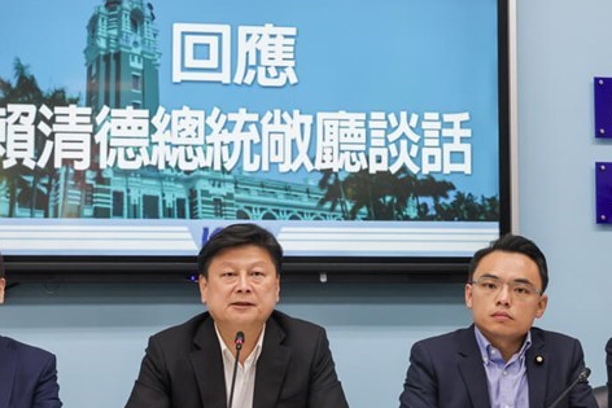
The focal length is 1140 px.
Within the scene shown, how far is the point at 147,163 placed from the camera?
3.79m

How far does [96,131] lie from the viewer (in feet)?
12.4

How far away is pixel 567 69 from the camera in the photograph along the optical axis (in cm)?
407

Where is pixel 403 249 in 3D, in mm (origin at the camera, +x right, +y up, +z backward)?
(332, -154, -3875)

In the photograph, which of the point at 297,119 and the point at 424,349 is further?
the point at 297,119

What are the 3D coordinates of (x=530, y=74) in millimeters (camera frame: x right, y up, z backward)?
(804, 463, -4052)

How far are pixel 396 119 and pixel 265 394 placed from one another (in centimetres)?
123

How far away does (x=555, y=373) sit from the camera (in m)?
3.12

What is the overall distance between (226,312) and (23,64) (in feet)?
4.12

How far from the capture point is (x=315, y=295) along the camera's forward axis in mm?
3916

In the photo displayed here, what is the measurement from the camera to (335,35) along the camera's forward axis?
390cm

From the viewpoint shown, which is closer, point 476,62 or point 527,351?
point 527,351

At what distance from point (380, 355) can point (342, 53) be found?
1046 mm

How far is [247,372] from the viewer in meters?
3.11

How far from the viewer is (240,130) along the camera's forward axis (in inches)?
151

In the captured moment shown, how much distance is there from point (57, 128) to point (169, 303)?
0.69 metres

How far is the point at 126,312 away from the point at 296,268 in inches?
23.1

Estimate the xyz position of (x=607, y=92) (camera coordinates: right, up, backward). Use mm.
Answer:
(1080, 399, -4061)

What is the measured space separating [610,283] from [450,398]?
122 centimetres

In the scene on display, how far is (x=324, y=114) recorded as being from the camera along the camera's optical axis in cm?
388

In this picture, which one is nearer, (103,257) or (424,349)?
(424,349)
